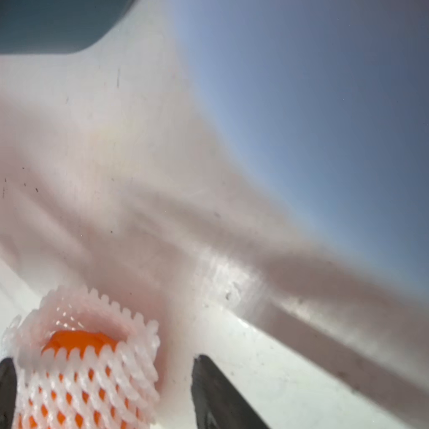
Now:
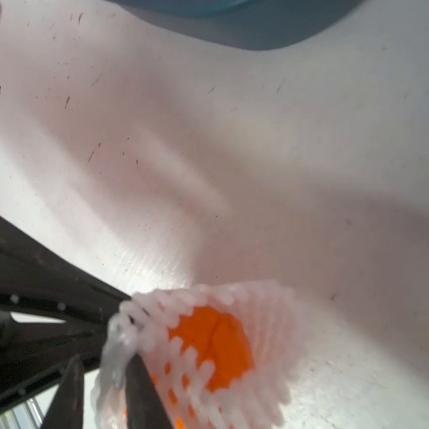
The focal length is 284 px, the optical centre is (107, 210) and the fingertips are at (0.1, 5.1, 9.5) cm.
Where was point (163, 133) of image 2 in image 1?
[47, 156]
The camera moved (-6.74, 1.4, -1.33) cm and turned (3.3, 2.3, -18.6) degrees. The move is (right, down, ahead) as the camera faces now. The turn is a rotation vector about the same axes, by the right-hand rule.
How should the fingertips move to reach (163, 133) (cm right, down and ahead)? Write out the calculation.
Match in image 1: (47, 156)
Lens distortion: small
Without the rotation = (47, 156) rotated by (-3.3, -2.3, 18.6) degrees = (54, 154)
Parallax in x = 54 - 163 = -109 px
Pixels from centre = 54 - 107 = -53 px
Depth = (focal length * move right - pixels from centre * move ahead) / parallax = (284 * (-6.74) - (-53) * (-1.33)) / (-109) = (-1914.16 - 70.49) / (-109) = -1984.65 / (-109) = 18.2 cm
Right of the camera ~ 3.6 cm
Down from the camera ~ -4.6 cm
Offset = (right, down, depth) - fingertips = (3.6, -4.6, 18.2) - (0.1, 5.1, 9.5) = (3.5, -9.7, 8.7) cm
Between the fingers? no
